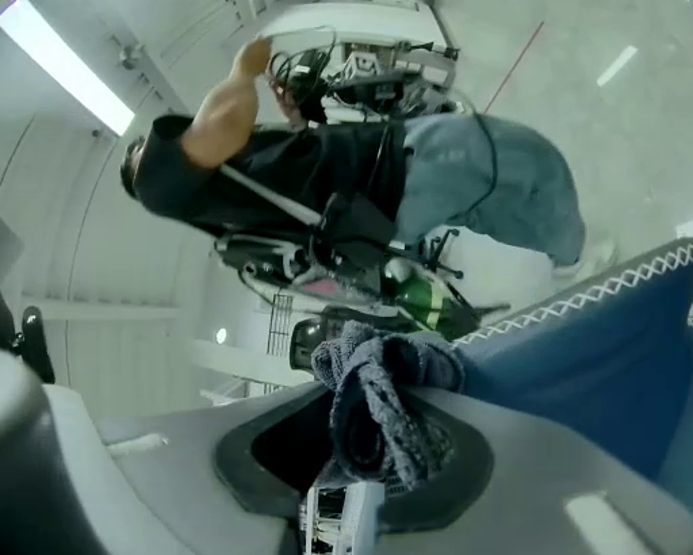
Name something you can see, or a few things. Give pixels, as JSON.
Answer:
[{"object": "grey rag", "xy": [383, 406]}]

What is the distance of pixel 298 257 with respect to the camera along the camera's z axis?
14.65 inches

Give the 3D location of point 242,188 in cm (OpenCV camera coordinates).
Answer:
(-18.6, -15.8, 33.2)

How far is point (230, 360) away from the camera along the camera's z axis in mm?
1894

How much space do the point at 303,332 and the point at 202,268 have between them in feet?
6.219

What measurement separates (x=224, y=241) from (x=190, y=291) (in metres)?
2.233

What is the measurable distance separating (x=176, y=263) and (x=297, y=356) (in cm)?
200.8

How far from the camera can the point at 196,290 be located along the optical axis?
2114mm

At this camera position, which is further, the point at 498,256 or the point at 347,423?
the point at 498,256

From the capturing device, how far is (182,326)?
6.391 ft

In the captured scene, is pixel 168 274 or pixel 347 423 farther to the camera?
pixel 168 274

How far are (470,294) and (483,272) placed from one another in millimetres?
196

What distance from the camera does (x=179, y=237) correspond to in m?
1.962

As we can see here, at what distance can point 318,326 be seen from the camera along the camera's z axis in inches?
41.57

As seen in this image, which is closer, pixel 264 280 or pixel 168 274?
pixel 264 280

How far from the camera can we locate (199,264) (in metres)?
2.139

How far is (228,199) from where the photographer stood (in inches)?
13.26

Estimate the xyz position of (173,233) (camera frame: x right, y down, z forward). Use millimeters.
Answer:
(-1897, -483, 1873)
